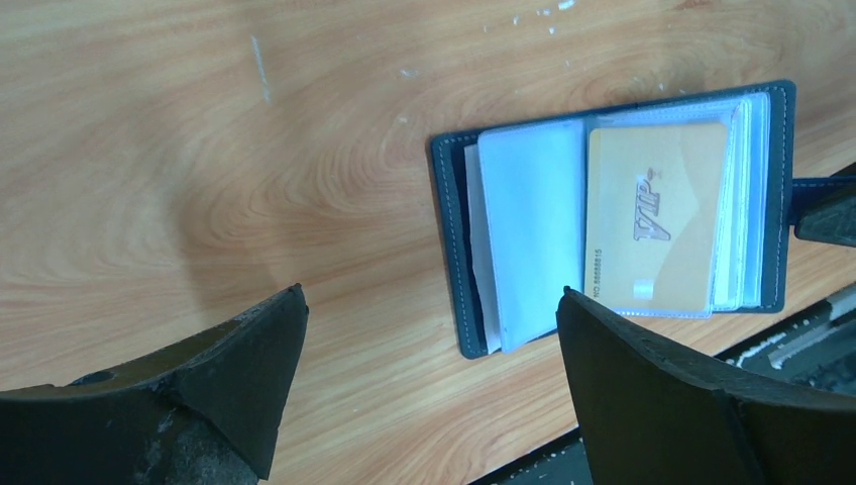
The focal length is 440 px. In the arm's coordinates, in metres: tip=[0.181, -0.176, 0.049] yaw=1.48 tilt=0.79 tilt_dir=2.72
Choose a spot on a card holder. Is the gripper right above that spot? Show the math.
Card holder: at (765, 252)
Spot straight below the gripper: (401, 272)
Gap right in the picture ~ 0.153 m
Gap up in the picture ~ 0.010 m
Picture right, in the arm's axes = (cos(yaw), sin(yaw)) = (cos(1.48), sin(1.48)) = (0.091, 0.996)
Picture up, in the arm's axes = (-sin(yaw), cos(yaw)) = (-0.996, 0.091)
Move = gap right * picture right + gap up * picture up = 0.153 * (0.091, 0.996) + 0.010 * (-0.996, 0.091) = (0.004, 0.153) m
New position = tip + move = (0.181, -0.176) + (0.004, 0.153) = (0.185, -0.023) m
Length of the move = sqrt(0.004**2 + 0.153**2) = 0.153 m
Lined up (within 0.02 m)? 0.153 >= 0.02, so no
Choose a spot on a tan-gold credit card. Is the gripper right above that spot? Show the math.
Tan-gold credit card: at (655, 164)
Spot straight below the gripper: (401, 272)
Gap right in the picture ~ 0.107 m
Gap up in the picture ~ 0.048 m
Picture right, in the arm's axes = (cos(yaw), sin(yaw)) = (cos(1.48), sin(1.48)) = (0.091, 0.996)
Picture up, in the arm's axes = (-sin(yaw), cos(yaw)) = (-0.996, 0.091)
Move = gap right * picture right + gap up * picture up = 0.107 * (0.091, 0.996) + 0.048 * (-0.996, 0.091) = (-0.038, 0.111) m
New position = tip + move = (0.181, -0.176) + (-0.038, 0.111) = (0.143, -0.065) m
Length of the move = sqrt((-0.038)**2 + 0.111**2) = 0.117 m
Lined up (within 0.02 m)? 0.117 >= 0.02, so no
